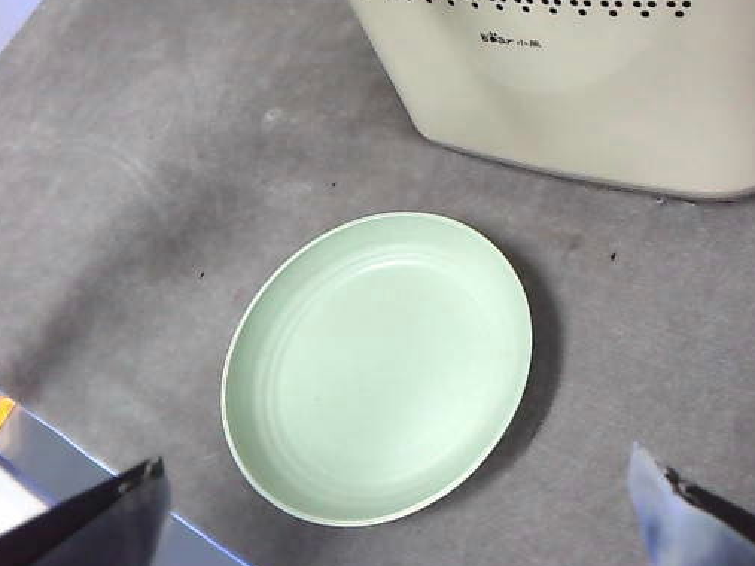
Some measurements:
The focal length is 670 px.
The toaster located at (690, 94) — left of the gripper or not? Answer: no
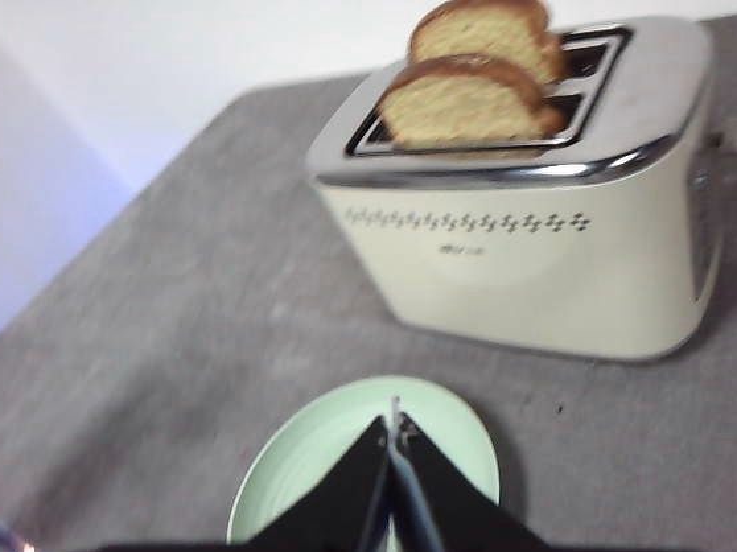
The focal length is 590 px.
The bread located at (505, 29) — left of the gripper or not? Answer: no
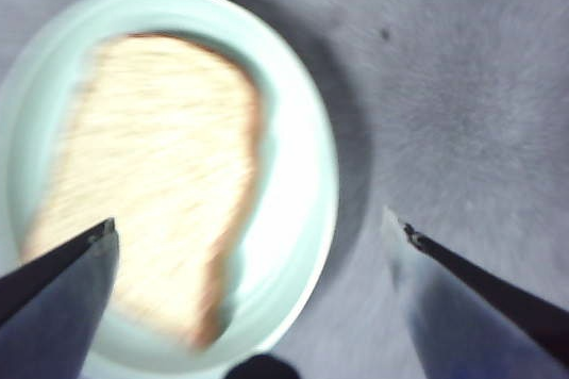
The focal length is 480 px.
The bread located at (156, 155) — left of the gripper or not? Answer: yes
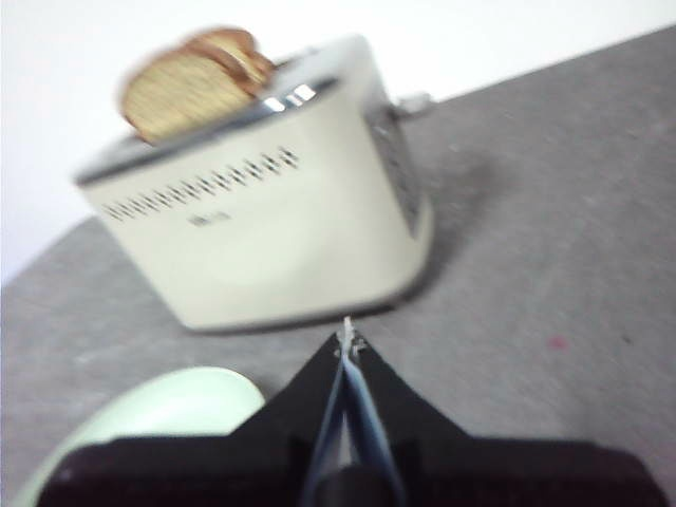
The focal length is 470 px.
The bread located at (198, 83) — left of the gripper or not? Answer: yes
